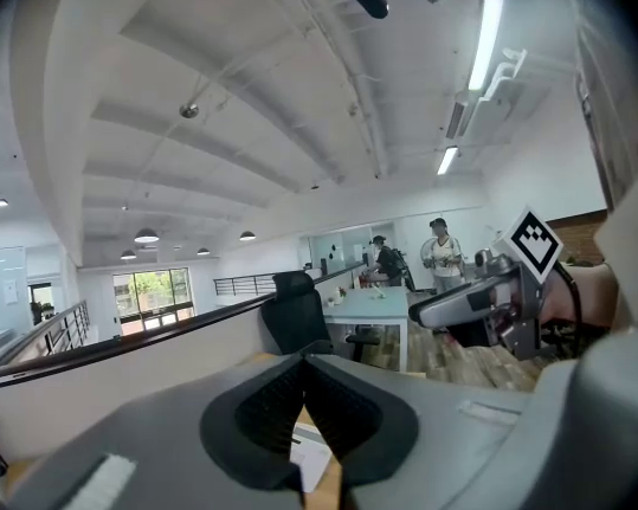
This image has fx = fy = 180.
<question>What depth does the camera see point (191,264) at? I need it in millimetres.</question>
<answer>The camera is 5879mm from point (191,264).</answer>
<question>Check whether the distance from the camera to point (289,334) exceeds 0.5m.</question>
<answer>yes</answer>
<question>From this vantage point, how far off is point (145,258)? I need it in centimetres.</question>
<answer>I'd say 467.0cm.</answer>
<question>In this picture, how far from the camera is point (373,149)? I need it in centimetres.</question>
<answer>Around 353.5cm.</answer>
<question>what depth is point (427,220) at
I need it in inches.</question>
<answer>190.2in or so.</answer>
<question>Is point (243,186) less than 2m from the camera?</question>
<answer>no</answer>
